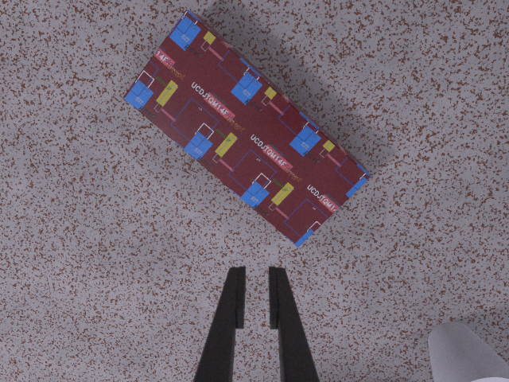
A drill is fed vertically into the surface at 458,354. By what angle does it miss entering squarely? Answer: approximately 82 degrees
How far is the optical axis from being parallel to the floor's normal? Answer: approximately 18 degrees
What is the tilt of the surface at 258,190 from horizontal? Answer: approximately 0 degrees
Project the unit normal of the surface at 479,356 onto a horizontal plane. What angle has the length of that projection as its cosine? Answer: approximately 8 degrees
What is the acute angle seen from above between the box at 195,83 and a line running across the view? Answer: approximately 41 degrees
